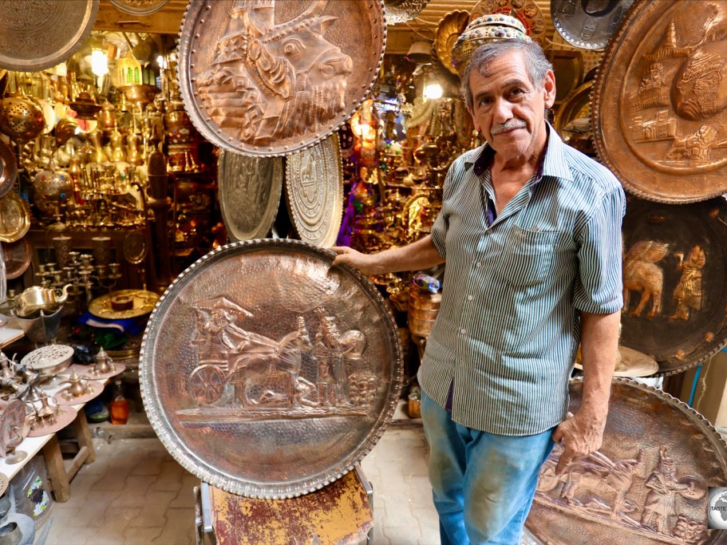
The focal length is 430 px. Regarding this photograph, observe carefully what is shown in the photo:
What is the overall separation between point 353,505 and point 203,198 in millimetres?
3529

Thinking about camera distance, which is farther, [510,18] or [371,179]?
[371,179]

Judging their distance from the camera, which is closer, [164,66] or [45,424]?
[45,424]

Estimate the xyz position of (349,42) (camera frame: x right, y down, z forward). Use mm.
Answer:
(-52, -818, 1519)

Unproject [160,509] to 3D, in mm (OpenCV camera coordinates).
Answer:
(-1154, 1343, 2387)

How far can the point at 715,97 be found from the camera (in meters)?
1.72

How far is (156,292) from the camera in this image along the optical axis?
4.01 m

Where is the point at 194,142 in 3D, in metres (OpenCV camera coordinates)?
(-1.72, -1.32, 4.28)

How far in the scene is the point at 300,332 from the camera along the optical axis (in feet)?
5.83

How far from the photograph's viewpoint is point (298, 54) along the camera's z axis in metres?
1.52

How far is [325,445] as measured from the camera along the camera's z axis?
1.81 meters

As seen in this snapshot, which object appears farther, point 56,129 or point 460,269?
point 56,129

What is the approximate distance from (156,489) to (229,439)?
1.22m

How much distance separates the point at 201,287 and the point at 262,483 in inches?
32.6

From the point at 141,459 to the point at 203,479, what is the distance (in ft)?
4.82

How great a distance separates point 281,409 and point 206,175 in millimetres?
3358

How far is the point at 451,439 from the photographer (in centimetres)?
160

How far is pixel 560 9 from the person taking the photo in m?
2.28

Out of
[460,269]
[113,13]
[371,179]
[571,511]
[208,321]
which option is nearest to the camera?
[460,269]

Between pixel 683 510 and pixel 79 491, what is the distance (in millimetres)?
3189

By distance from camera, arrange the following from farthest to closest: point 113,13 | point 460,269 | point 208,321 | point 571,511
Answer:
1. point 113,13
2. point 571,511
3. point 208,321
4. point 460,269

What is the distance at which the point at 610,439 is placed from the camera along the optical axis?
2.10 m

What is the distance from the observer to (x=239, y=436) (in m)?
1.76
